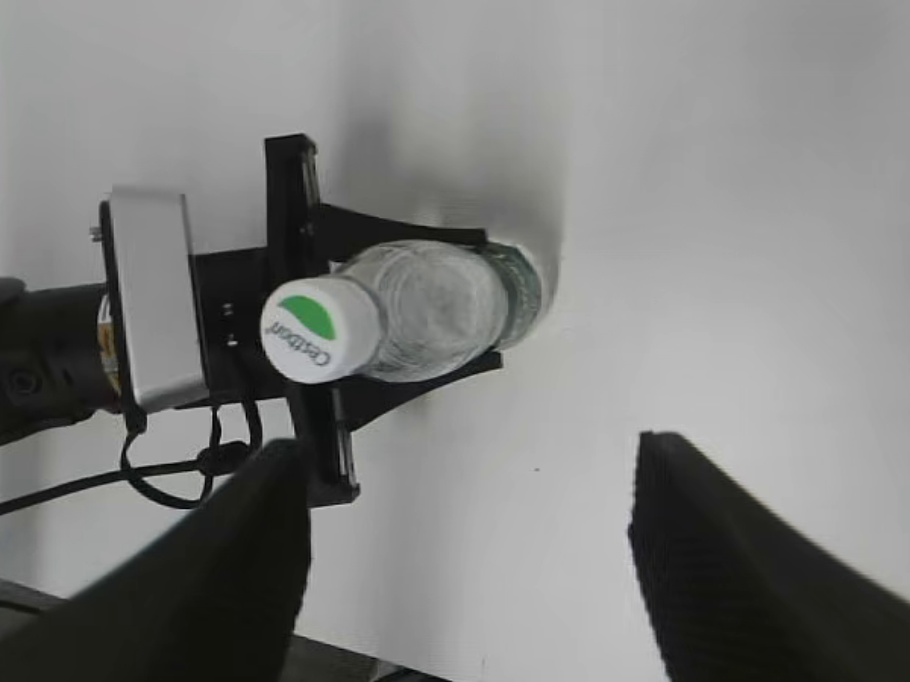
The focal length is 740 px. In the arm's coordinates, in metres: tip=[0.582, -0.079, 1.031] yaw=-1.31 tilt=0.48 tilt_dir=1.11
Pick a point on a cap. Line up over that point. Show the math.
Cap: pixel (314, 329)
Spot straight below the gripper: (655, 333)
Error right in the image ≈ -0.077 m
Error up in the image ≈ 0.017 m
Image right, in the arm's axes = (cos(yaw), sin(yaw)) = (cos(-1.31), sin(-1.31)) = (0.258, -0.966)
Image up, in the arm's axes = (-sin(yaw), cos(yaw)) = (0.966, 0.258)
Move = error right * image right + error up * image up = -0.077 * (0.258, -0.966) + 0.017 * (0.966, 0.258) = (-0.003, 0.079) m
New position = tip + move = (0.582, -0.079) + (-0.003, 0.079) = (0.579, 0.000) m
Distance to move = sqrt((-0.003)^2 + 0.079^2) = 0.079 m
Already lined up (within 0.02 m)? 0.079 >= 0.02, so no
